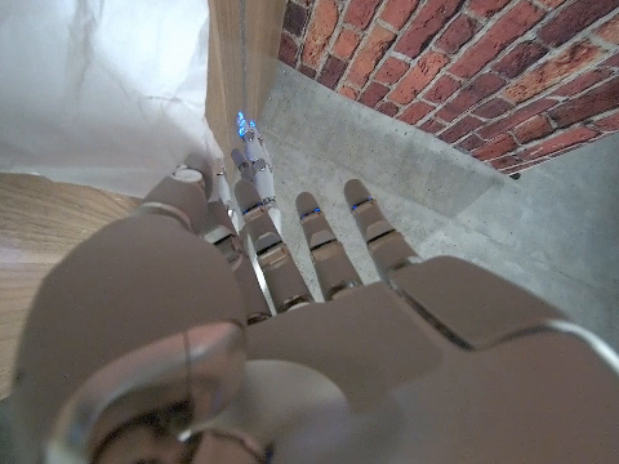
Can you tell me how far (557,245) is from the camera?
1114mm

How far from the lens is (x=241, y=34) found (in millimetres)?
444

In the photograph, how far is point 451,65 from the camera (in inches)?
29.03

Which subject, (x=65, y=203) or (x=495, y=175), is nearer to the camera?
(x=65, y=203)

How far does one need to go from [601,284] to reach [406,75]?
0.968 metres

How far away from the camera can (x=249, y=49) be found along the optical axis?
519 millimetres

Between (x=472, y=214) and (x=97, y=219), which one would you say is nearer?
(x=97, y=219)

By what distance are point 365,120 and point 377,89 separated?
5.67 inches

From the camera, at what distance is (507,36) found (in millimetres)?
644

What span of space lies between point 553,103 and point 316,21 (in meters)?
0.582

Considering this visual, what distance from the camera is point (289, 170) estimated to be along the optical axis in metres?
0.955

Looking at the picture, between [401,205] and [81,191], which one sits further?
[401,205]

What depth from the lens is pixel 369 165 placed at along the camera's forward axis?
1.012m

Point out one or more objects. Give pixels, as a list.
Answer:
- wide white sheet (81, 89)

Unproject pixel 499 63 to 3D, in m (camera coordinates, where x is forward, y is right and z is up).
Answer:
(0.703, 0.404, 0.336)

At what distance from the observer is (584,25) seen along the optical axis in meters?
0.594

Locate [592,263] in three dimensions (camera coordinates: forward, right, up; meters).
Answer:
(1.135, 0.947, -0.102)

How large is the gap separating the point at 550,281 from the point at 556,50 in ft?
2.405
